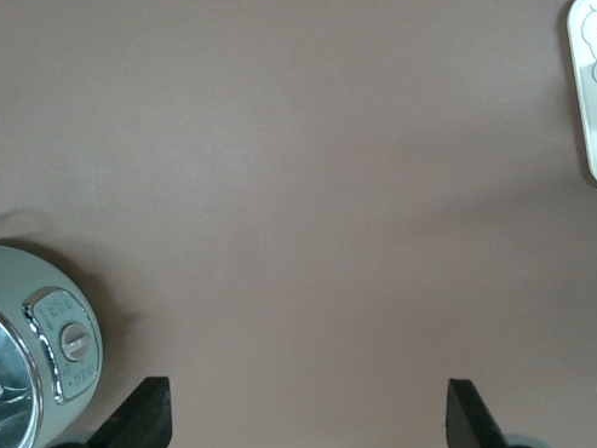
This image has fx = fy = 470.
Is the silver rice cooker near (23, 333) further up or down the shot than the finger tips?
up
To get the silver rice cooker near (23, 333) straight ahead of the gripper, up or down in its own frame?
down
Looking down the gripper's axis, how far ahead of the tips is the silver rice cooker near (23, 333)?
27.7 cm
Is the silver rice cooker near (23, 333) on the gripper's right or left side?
left
